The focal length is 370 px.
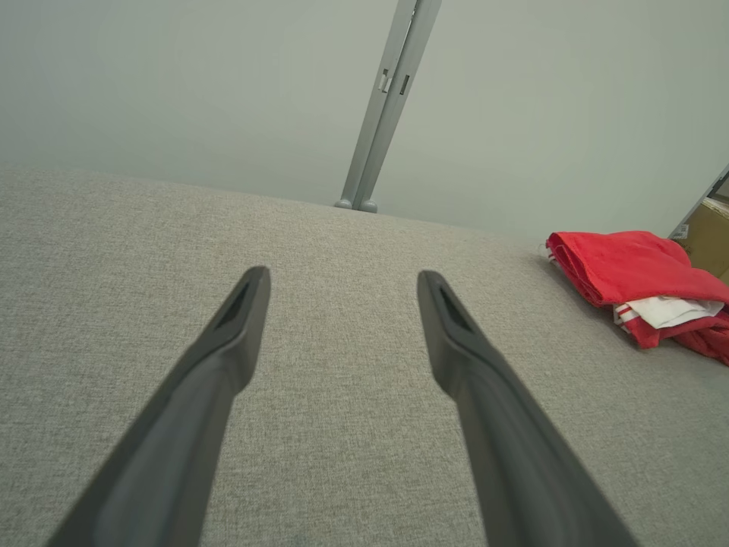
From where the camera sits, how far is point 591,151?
89.5 centimetres

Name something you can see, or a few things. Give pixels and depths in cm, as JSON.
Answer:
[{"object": "garment", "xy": [643, 285], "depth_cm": 40.1}]

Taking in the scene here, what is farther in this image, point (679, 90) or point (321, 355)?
point (679, 90)

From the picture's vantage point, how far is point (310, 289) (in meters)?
0.302

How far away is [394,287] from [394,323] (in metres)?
0.048

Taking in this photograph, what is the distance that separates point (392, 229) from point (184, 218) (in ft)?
0.735

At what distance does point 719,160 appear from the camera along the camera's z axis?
1.014 metres

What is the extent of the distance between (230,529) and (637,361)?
389mm

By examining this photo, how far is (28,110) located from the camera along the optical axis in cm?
53.0

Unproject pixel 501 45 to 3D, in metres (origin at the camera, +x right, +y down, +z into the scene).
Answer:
(0.258, -0.429, 0.700)

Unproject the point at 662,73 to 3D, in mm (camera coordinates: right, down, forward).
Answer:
(647, -435, 817)

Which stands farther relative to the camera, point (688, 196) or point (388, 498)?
point (688, 196)

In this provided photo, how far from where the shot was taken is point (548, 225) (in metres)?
0.999

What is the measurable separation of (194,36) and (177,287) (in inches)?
19.60

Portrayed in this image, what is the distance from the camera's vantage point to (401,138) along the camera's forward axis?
76.5 centimetres

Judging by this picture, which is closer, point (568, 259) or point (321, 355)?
point (321, 355)

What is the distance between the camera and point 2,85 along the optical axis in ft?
1.634

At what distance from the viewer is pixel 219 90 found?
605 millimetres
